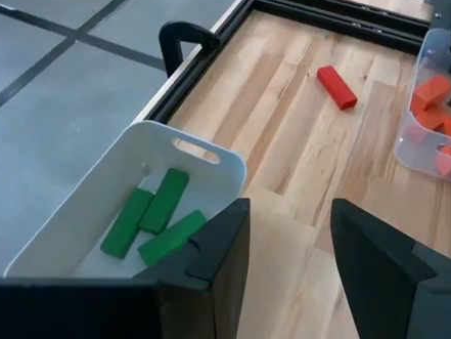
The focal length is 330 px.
Q: If this photo were flipped left-to-right, would the green block at pixel (119,240) be to the right or left of the red block at pixel (344,97)?
A: right
Q: Rotate the picture so its right edge becomes the top. Is the green block at pixel (119,240) now above or below the red block at pixel (344,97)?
A: below
Q: Suppose the picture is rotated 270 degrees counterclockwise. Is the white bin at pixel (62,253) then in the bottom or top half?
A: top
